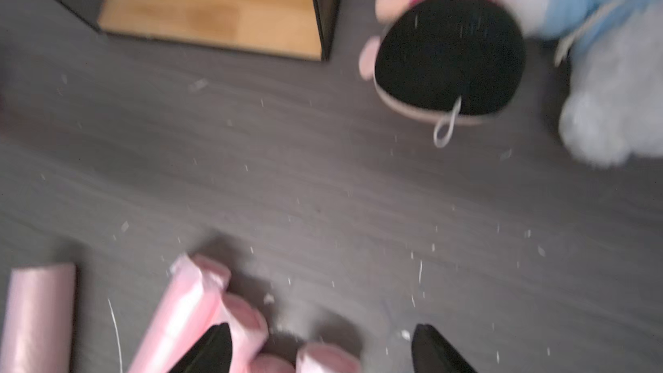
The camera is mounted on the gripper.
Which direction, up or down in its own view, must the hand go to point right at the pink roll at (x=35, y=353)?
down
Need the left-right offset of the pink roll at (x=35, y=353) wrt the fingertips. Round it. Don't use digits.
twenty-nine centimetres left
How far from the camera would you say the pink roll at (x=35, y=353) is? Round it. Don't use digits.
twenty-seven centimetres
